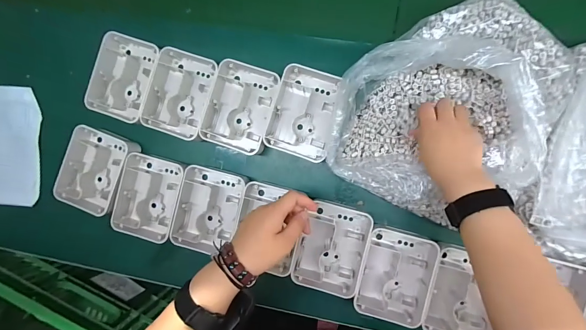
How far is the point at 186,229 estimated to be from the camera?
1.657 ft

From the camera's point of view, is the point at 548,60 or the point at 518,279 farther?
the point at 548,60

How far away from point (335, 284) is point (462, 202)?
0.711ft

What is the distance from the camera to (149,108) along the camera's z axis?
0.484m

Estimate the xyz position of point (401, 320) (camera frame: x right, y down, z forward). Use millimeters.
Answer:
(157, 225, 446)

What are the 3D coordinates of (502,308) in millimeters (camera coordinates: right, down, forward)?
(193, 131, 284)

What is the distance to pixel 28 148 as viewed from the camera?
52.9cm

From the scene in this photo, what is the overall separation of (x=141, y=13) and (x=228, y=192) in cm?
38.6

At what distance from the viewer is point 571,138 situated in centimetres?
37.8

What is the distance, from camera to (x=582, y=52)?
412mm

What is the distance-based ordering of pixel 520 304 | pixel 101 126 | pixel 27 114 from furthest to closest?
pixel 27 114, pixel 101 126, pixel 520 304

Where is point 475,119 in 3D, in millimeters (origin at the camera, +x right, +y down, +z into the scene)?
(251, -62, 425)

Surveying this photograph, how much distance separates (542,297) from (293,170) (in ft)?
1.106

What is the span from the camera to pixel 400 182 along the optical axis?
1.357 feet

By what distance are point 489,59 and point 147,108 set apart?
1.534 feet

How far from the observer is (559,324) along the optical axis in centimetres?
25.4

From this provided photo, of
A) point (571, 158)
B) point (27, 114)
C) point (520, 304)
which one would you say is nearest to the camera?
point (520, 304)

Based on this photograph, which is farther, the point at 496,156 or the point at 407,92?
the point at 407,92

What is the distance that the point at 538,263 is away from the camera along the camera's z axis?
280 mm

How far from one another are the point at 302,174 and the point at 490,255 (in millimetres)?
278

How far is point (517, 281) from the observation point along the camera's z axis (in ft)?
0.908

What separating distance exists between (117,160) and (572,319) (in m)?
0.588

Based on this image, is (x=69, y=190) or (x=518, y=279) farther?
(x=69, y=190)
